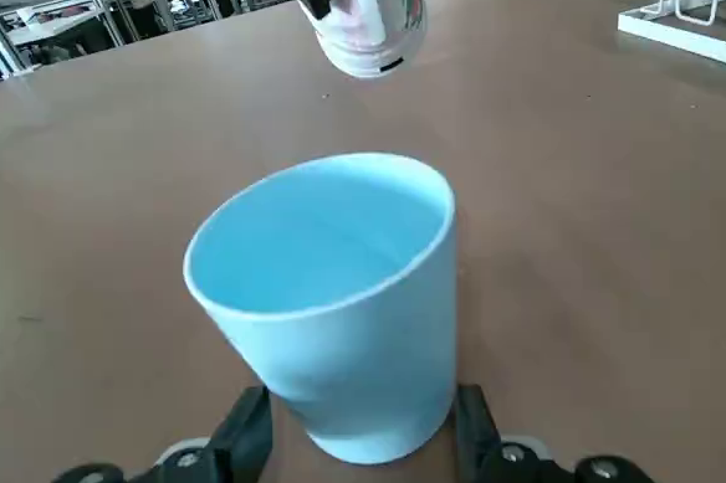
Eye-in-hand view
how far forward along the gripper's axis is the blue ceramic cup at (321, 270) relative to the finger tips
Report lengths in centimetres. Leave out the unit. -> 2.0
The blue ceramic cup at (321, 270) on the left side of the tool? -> Yes.
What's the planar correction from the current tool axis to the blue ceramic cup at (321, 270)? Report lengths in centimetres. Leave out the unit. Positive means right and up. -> (-1.7, 3.9)
